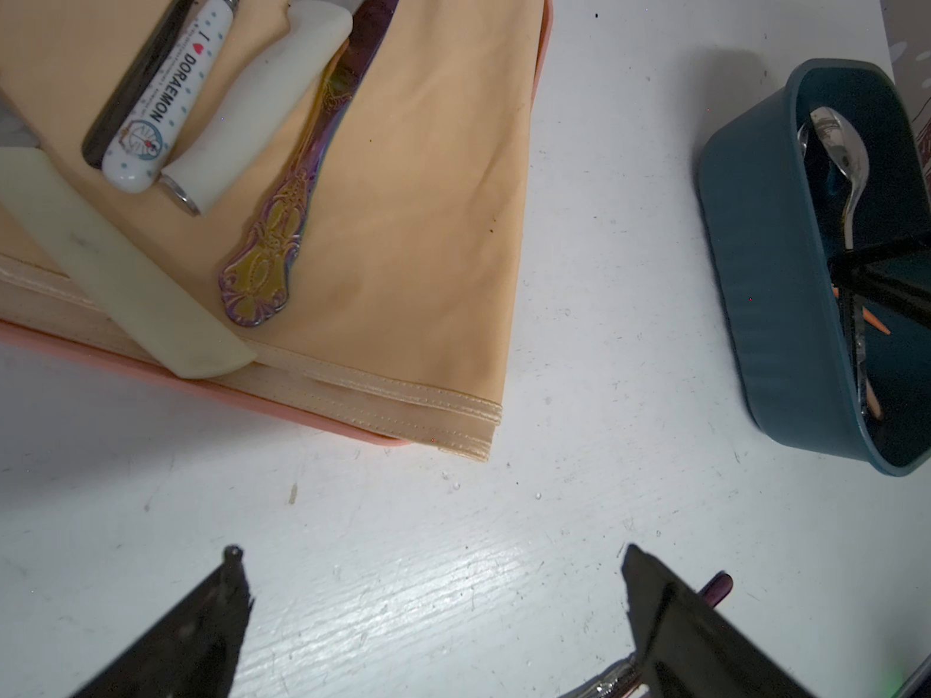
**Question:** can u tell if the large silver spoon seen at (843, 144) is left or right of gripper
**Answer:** right

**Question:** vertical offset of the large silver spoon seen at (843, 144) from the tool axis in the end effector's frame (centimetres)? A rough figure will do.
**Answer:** 8 up

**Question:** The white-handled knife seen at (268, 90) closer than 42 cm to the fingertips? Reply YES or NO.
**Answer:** YES

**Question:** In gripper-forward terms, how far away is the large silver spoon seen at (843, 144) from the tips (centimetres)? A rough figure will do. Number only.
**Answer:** 25

